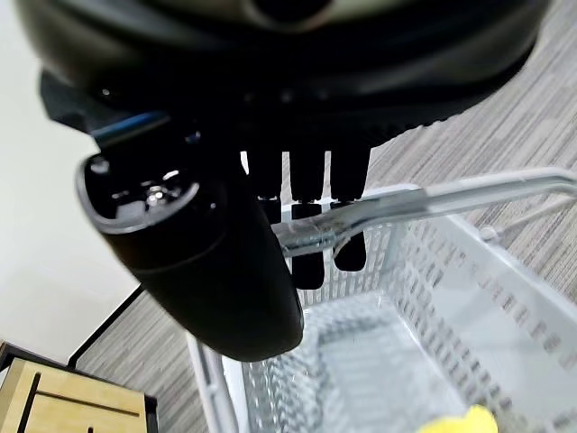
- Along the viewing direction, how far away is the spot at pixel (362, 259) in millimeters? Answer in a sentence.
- It's roughly 148 mm from the lens.
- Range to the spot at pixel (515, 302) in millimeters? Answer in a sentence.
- The camera is 232 mm from the spot at pixel (515, 302).
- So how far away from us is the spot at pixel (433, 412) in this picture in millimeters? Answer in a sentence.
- That's 320 mm.
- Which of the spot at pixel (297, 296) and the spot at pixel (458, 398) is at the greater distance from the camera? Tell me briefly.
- The spot at pixel (458, 398), I'd say.
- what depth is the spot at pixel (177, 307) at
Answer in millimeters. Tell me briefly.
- Looks like 63 mm.
